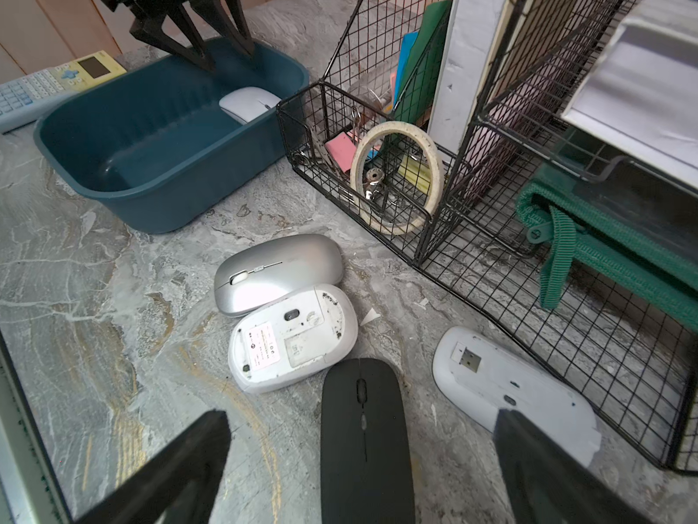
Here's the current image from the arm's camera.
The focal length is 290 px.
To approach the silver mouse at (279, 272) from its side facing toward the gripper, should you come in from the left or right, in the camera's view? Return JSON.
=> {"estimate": "right"}
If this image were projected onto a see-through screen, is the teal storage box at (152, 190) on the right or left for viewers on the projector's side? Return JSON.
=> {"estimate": "left"}
